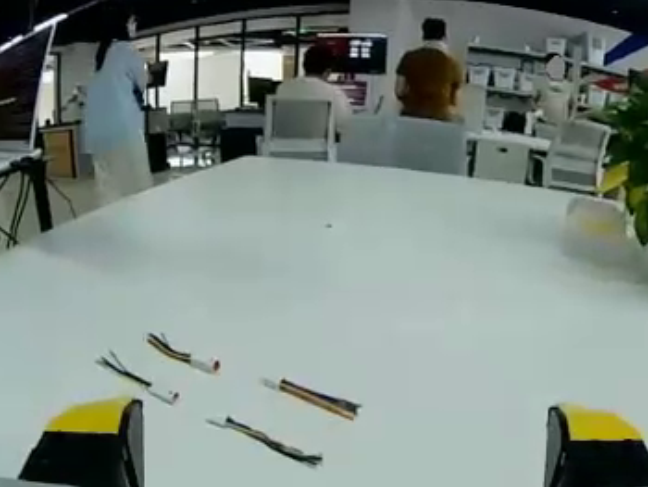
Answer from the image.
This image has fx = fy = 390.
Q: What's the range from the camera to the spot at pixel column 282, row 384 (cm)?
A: The spot at pixel column 282, row 384 sits about 30.8cm away.
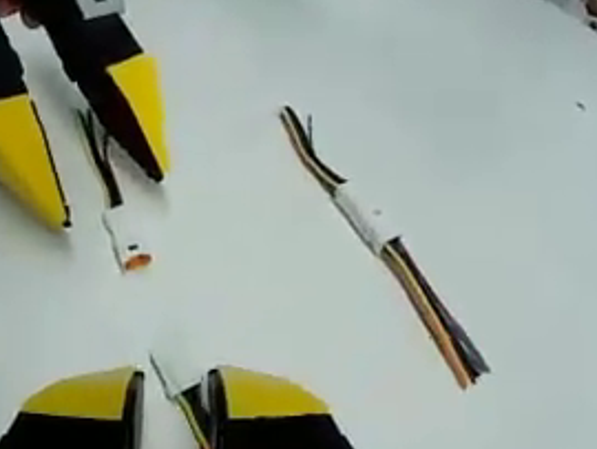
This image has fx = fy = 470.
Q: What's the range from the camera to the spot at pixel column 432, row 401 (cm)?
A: The spot at pixel column 432, row 401 sits about 15.0cm away.
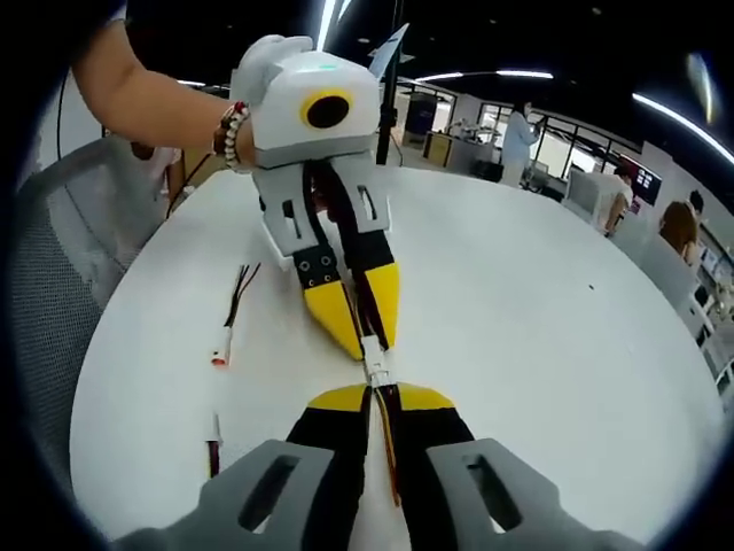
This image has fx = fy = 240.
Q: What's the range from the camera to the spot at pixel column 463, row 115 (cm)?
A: The spot at pixel column 463, row 115 sits about 489.3cm away.
